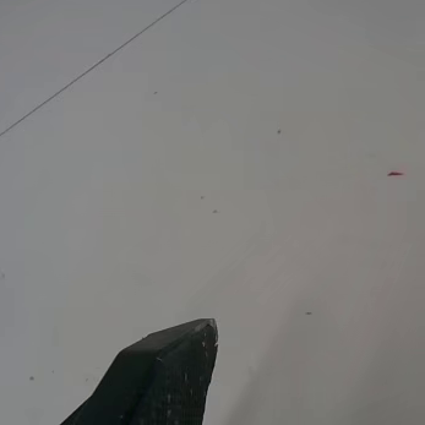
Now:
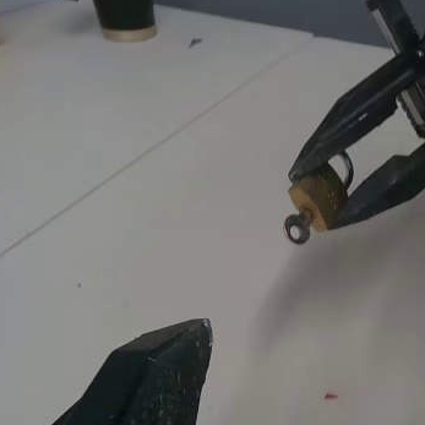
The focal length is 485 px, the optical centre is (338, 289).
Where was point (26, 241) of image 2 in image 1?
[106, 64]
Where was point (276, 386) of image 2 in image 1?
[340, 174]
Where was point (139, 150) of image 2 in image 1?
out of view
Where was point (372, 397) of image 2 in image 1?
out of view
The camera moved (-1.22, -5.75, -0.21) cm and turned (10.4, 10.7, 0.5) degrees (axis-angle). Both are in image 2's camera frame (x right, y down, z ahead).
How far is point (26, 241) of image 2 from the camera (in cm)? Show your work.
Same point in image 1: (106, 64)
Lens distortion: too large to triangulate
Depth ≈ 29.0 cm
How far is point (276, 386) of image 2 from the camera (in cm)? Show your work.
Same point in image 1: (340, 174)
Lens distortion: small
Corrected for the turn = (340, 174) rotated by (-10.4, -10.7, -0.5) degrees = (249, 264)
Disparity in y = 264 − 386 = -122 px
Pixels from centre = 264 − 289 = -25 px
Depth = (focal length × move down − pixels from centre × move ahead) ÷ disparity = (485 × (-5.75) − (-25) × (-0.21)) ÷ (-122) = (-2788.75 − 5.25) ÷ (-122) = -2794 ÷ (-122) = 22.9 cm
